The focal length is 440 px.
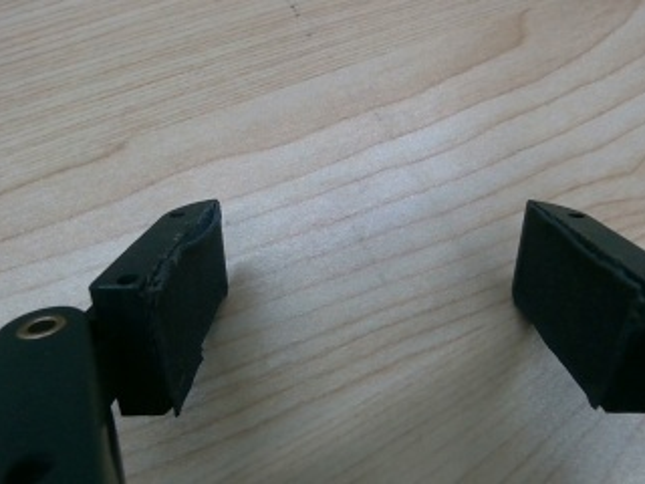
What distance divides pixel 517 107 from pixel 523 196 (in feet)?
0.101

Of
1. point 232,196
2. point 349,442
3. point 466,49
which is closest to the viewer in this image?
point 349,442

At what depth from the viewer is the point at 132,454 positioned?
9.0 centimetres

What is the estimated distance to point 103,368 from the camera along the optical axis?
0.065m

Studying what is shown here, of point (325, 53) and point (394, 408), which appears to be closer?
point (394, 408)

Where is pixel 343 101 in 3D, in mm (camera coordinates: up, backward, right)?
(41, -129, 6)

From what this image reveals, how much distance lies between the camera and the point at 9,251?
111 mm

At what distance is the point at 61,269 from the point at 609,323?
11.6 cm

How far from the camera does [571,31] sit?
0.140 metres

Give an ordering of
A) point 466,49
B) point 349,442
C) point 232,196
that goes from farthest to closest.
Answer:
point 466,49, point 232,196, point 349,442

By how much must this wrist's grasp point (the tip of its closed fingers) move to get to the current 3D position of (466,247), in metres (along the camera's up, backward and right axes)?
(-0.006, -0.001, 0.026)

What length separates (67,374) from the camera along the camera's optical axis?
5.7 centimetres

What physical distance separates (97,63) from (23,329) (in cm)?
10.2

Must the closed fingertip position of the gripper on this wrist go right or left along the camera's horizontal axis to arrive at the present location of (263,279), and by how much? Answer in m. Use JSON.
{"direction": "left", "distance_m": 0.024}

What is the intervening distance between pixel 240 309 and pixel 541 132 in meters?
0.097

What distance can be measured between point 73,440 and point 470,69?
0.135 metres

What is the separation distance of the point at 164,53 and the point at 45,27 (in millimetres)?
41

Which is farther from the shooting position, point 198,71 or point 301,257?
point 198,71

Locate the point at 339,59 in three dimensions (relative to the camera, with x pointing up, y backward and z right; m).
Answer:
(0.057, -0.136, 0.005)

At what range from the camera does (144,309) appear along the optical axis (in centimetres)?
6.4

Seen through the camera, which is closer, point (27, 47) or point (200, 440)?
point (200, 440)

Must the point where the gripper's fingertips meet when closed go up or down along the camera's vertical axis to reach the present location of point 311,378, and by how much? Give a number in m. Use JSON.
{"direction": "down", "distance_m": 0.034}

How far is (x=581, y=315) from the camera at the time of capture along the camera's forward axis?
0.073 metres

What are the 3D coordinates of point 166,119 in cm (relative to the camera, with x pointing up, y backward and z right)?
(3.5, -12.7, -4.5)

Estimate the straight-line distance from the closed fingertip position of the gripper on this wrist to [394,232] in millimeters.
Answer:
9

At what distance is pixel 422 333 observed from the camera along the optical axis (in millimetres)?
99

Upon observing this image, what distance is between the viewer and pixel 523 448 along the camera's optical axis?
8.8 cm
